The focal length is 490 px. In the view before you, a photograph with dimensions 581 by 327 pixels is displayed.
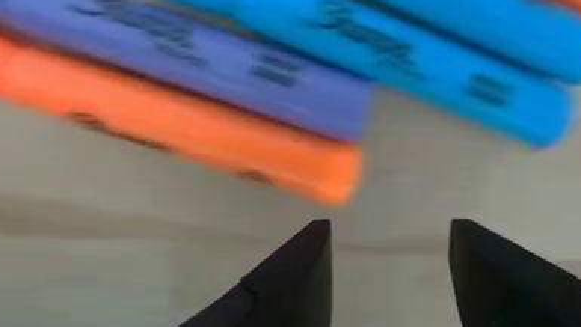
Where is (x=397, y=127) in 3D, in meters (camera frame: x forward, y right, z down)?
(0.145, 0.032, -0.011)

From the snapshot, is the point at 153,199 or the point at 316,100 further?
the point at 153,199

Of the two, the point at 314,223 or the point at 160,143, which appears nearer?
the point at 314,223

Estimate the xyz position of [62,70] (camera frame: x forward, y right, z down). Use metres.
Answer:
(0.128, -0.057, -0.024)

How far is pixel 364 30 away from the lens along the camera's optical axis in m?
0.118

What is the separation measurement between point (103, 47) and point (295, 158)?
5.6 cm

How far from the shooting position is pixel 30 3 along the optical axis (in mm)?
124

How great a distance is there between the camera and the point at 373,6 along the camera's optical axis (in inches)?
4.82

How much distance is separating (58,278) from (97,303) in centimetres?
1.4

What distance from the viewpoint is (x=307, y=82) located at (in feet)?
0.414

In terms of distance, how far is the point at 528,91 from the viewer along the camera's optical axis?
119 millimetres

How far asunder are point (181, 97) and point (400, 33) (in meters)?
0.059

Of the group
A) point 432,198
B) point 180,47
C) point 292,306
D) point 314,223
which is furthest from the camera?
point 432,198

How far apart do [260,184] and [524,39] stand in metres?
0.084

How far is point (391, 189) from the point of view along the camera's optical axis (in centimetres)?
15.0

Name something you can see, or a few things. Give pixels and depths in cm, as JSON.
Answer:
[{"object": "markers", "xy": [233, 41], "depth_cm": 12.7}, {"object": "orange marker", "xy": [119, 103], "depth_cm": 12.9}]

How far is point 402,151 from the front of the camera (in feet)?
0.481

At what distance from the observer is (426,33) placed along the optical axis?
0.120 meters
